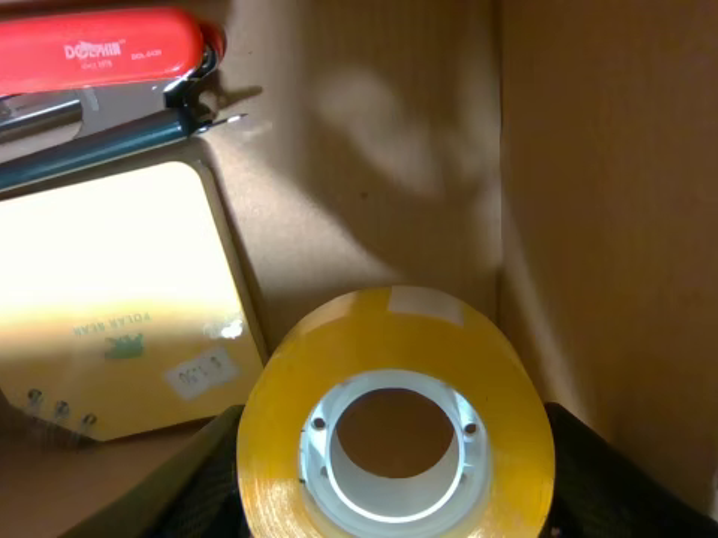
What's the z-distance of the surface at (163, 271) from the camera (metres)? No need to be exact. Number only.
0.14
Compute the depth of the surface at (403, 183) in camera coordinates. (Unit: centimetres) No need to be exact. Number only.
14
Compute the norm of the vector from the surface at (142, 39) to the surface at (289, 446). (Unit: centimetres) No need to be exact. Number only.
10
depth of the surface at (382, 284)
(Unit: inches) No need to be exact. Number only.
6
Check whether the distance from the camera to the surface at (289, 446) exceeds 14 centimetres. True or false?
False.
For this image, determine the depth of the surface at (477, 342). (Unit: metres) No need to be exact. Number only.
0.07
